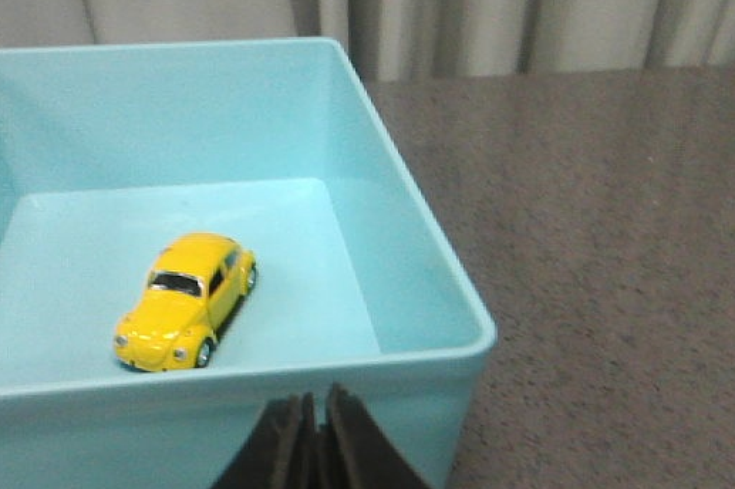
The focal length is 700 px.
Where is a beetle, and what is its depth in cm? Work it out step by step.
Position in the image: (185, 300)
Edge pixels: (147, 283), (222, 328)
Apparent size = sqrt((222 - 147)^2 + (328 - 283)^2) = 87 px
Actual size: about 4.6 cm
Distance = focal length * actual size / apparent size = 700 * 4.6 / 87 = 37.0 cm
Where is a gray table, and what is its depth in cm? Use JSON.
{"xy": [623, 256], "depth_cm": 45.1}
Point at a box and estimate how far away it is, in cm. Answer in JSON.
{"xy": [424, 277], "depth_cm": 28.9}
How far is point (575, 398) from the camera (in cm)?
34.7
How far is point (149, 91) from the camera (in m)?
0.473
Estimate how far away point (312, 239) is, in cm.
46.0
